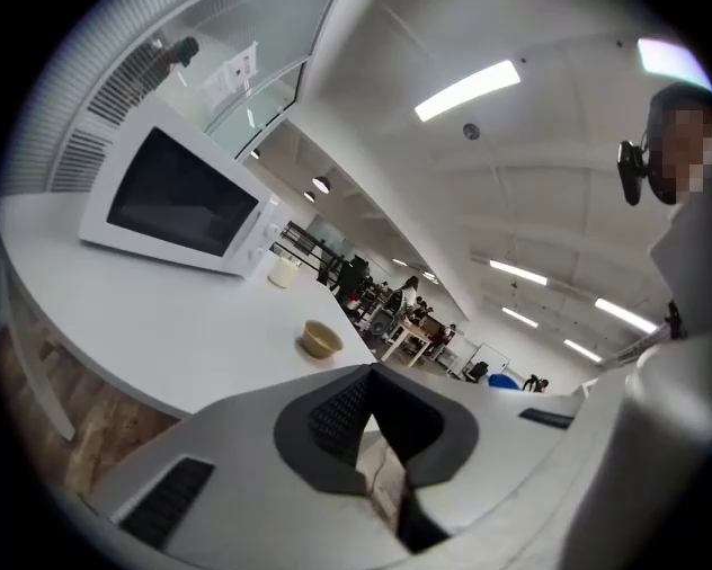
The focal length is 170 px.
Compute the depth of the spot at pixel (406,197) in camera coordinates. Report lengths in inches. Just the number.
112.3
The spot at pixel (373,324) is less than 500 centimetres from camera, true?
yep
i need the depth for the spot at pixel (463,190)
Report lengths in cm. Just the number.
262.0
